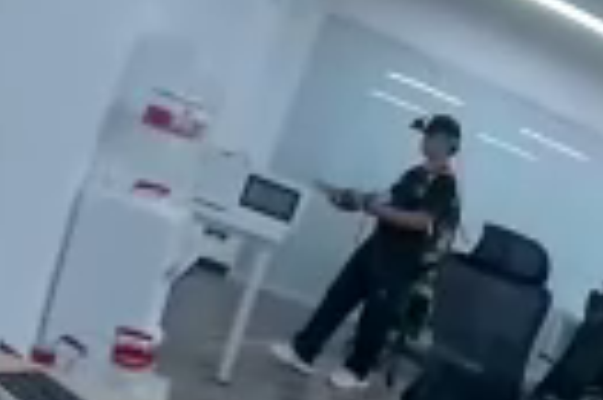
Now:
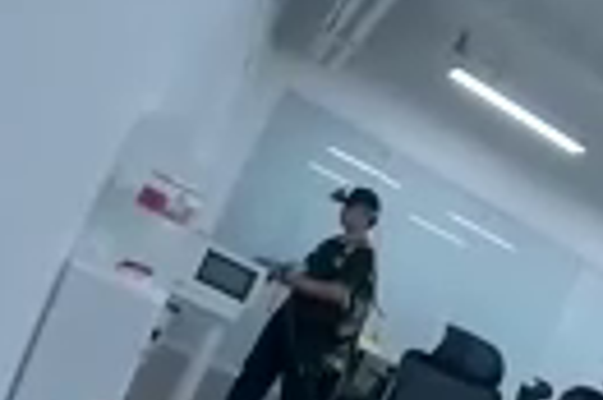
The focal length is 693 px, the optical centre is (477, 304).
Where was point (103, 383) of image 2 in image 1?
[129, 305]
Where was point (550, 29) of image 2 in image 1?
out of view
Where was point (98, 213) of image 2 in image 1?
[109, 138]
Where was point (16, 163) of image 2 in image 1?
out of view
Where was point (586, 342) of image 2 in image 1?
out of view
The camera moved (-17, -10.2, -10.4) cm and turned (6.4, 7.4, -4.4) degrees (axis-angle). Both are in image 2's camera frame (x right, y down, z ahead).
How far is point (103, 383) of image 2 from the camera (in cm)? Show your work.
Match in image 1: (129, 305)
Lens distortion: too large to triangulate
Depth ≈ 179.0 cm
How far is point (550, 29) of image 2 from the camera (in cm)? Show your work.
Match in image 1: out of view, so can't triangulate
Depth ≈ 519.9 cm
